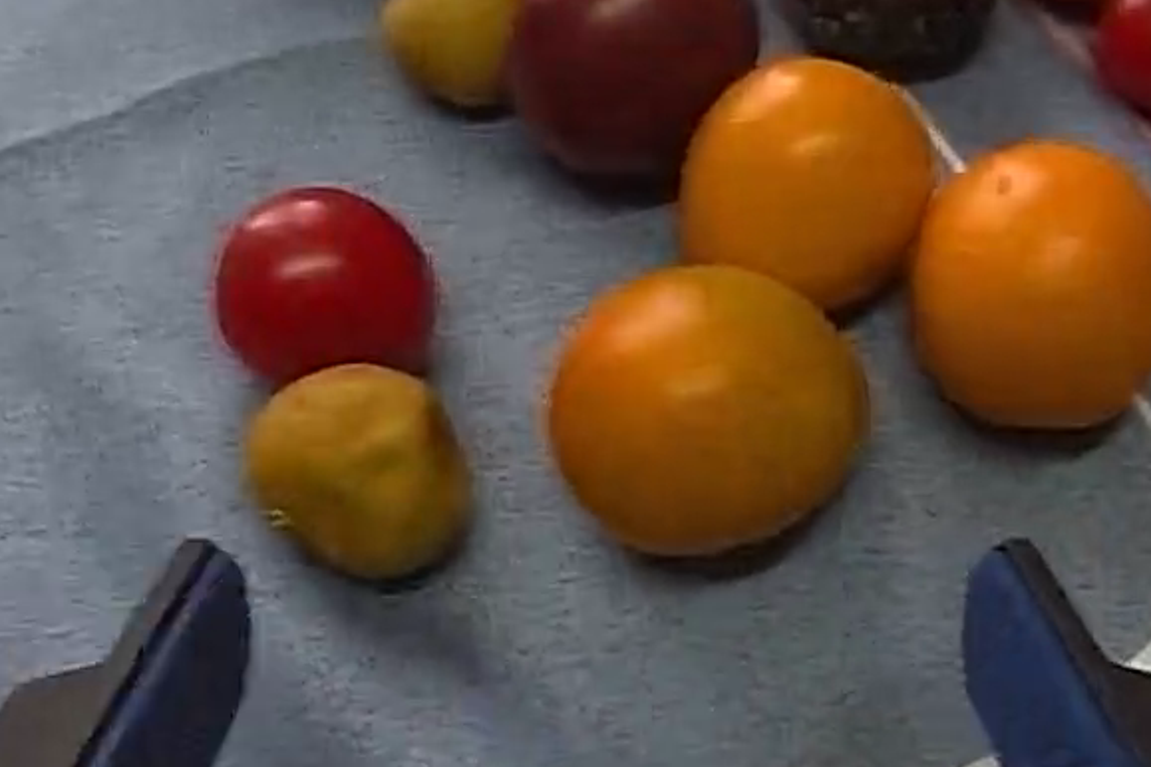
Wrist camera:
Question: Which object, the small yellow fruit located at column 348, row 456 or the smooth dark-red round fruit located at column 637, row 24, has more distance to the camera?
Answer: The smooth dark-red round fruit is further away.

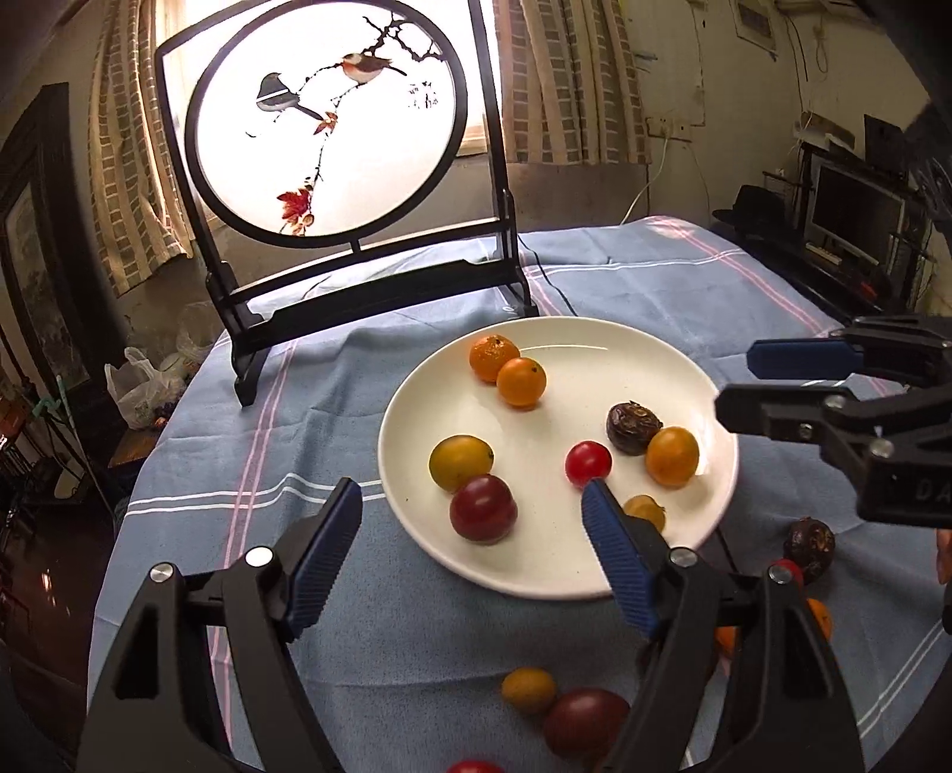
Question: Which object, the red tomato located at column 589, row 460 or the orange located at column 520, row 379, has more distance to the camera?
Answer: The orange is further away.

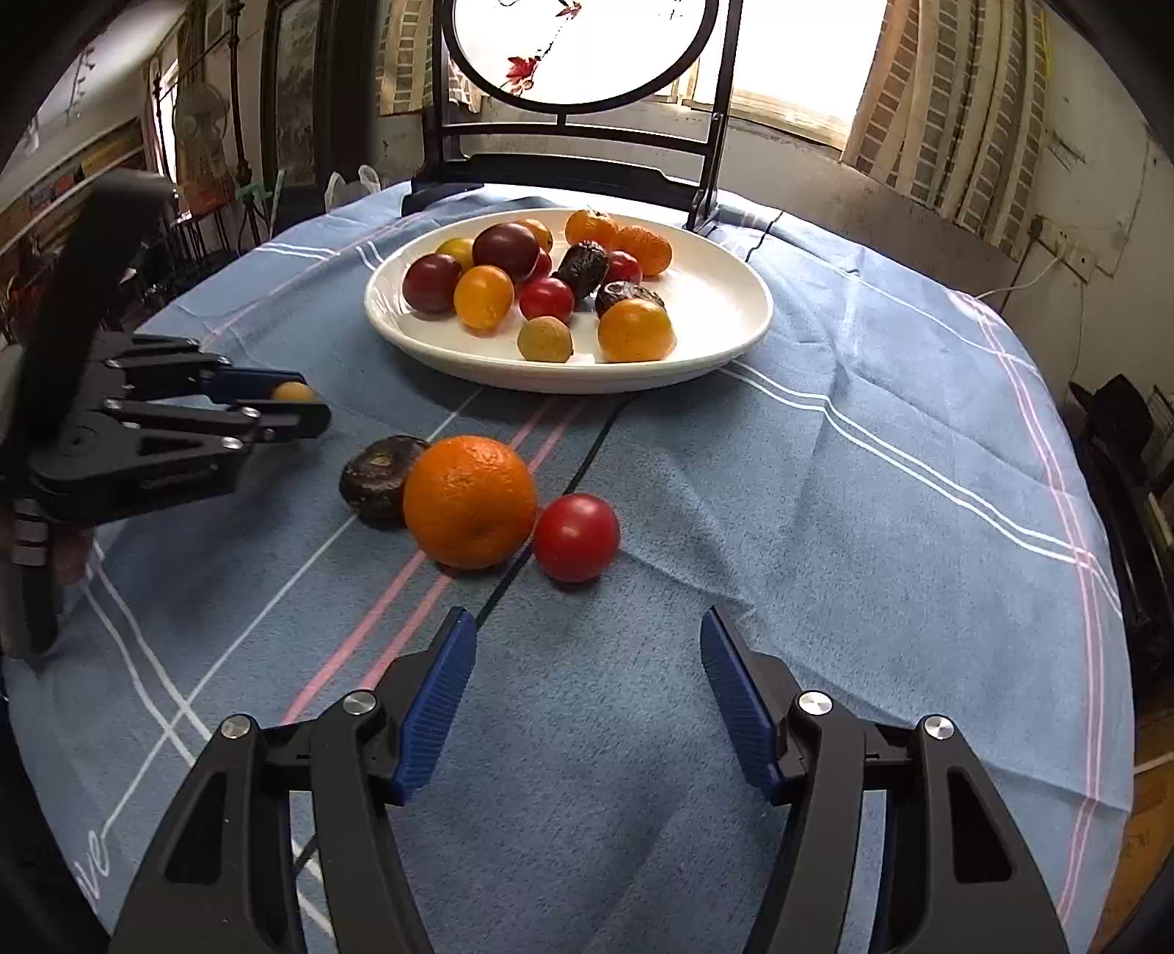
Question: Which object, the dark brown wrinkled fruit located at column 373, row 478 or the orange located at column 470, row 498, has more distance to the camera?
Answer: The dark brown wrinkled fruit is further away.

